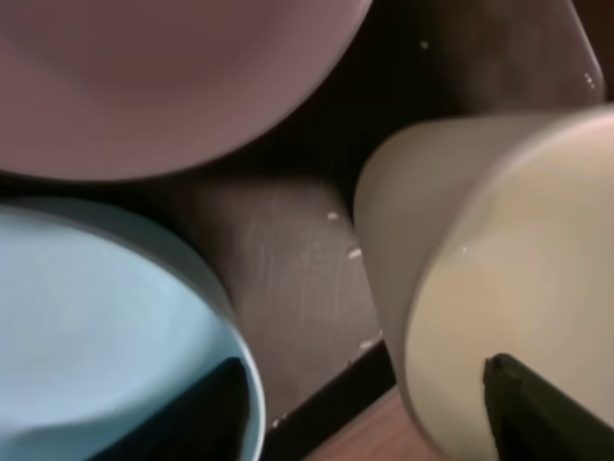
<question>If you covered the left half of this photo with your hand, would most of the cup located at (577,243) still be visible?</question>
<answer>Yes.</answer>
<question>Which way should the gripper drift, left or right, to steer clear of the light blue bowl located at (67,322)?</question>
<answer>Right.</answer>
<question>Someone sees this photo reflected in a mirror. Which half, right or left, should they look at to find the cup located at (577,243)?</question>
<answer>Left.</answer>
